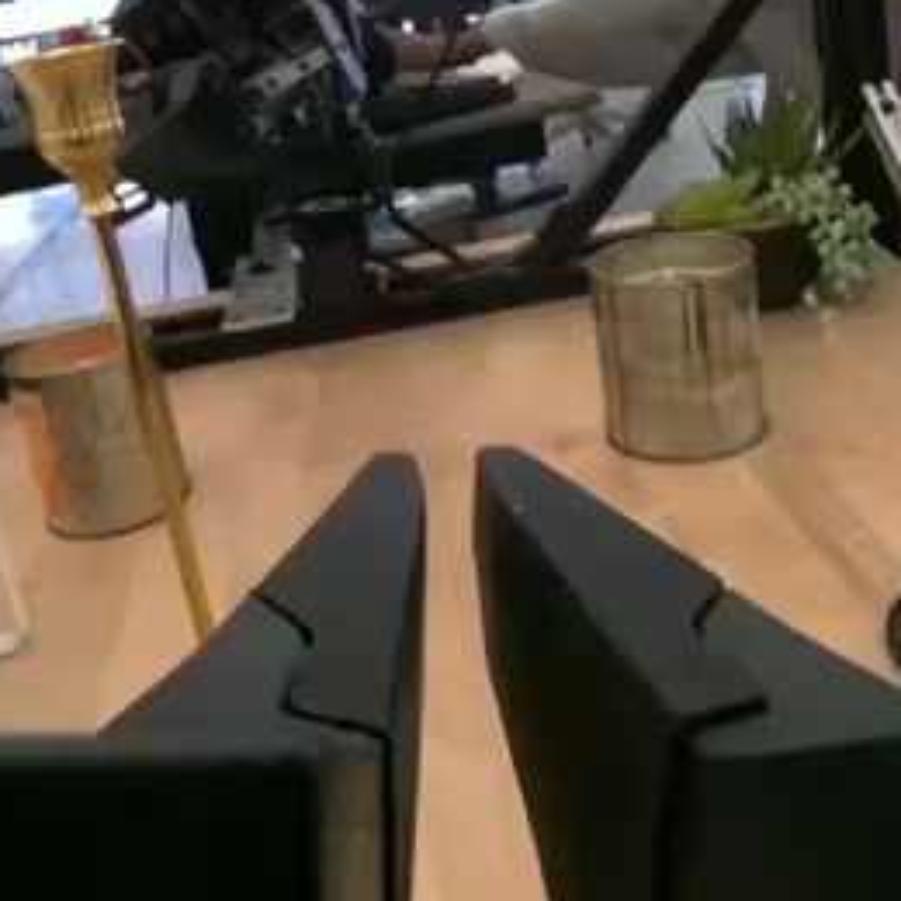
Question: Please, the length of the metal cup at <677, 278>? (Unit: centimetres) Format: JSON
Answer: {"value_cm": 11.2}

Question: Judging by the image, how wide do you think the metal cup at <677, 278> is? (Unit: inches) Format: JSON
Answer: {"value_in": 2.8}

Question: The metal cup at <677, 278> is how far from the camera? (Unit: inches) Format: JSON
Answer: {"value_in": 19.6}

